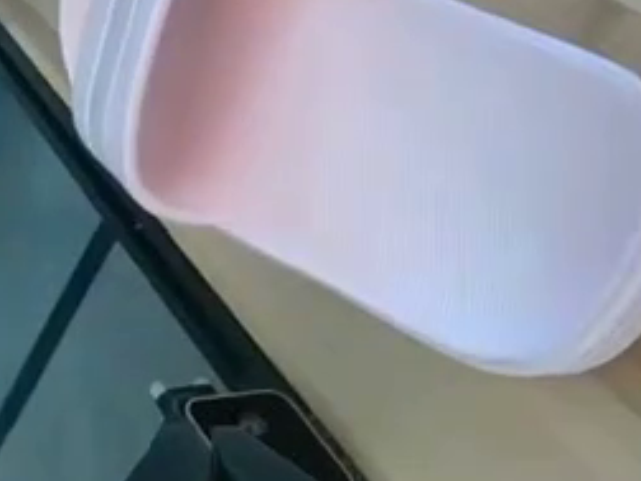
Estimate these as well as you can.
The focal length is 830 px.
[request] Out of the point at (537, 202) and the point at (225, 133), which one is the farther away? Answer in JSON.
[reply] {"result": "point at (225, 133)"}
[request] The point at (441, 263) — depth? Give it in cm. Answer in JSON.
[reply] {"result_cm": 22.4}
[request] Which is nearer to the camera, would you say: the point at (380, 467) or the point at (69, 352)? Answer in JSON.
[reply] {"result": "point at (380, 467)"}
